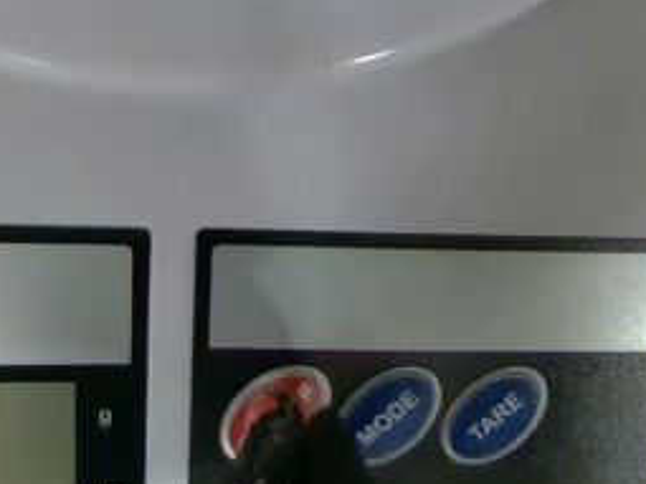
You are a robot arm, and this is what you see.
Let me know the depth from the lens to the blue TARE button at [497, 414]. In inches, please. Roughly 4.2 in from the viewpoint.
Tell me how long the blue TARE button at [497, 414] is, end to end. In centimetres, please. It comes to about 1.6 cm.
